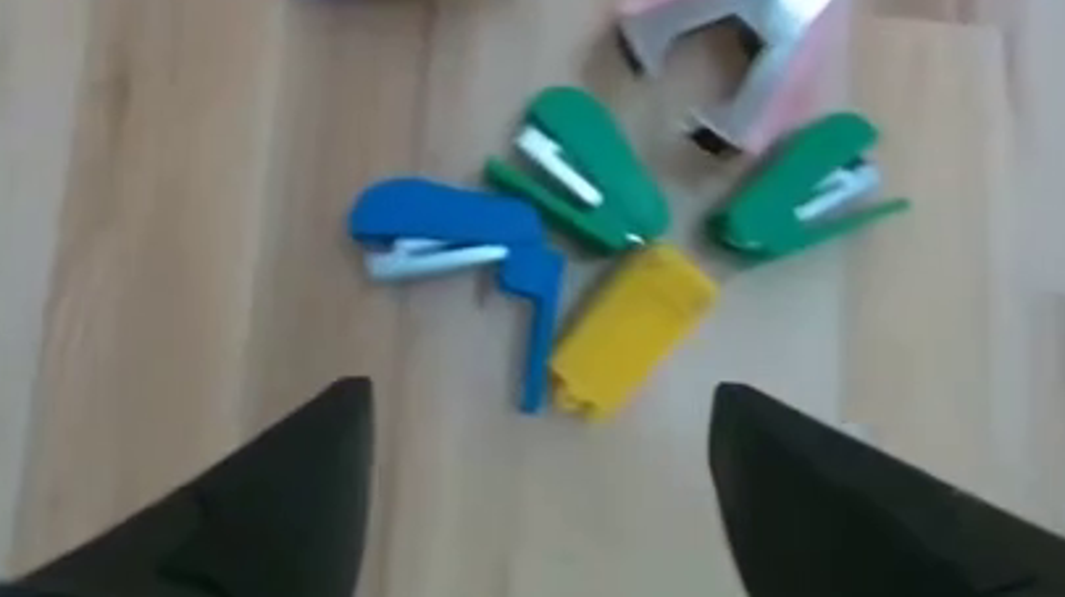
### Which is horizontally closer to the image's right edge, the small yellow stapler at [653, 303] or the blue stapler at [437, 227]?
The small yellow stapler.

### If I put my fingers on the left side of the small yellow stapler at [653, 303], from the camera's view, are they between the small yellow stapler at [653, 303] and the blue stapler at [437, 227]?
Yes.

